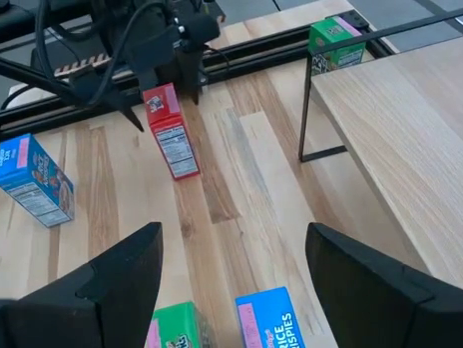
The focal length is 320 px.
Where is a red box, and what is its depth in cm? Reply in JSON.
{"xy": [166, 121], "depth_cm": 40.7}
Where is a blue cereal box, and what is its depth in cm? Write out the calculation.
Pixel: (30, 178)
Edges: (0, 143), (66, 221)
Size in pixels = sqrt((66 - 0)^2 + (221 - 143)^2) = 102 px
True size ≈ 13.6 cm
Distance = focal length * true size / size in pixels = 320 * 13.6 / 102 = 42.7 cm
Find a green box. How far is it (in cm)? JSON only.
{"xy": [332, 30], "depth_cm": 44.4}
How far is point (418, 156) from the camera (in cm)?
27.7
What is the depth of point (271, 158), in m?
0.49
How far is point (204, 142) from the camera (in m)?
0.53
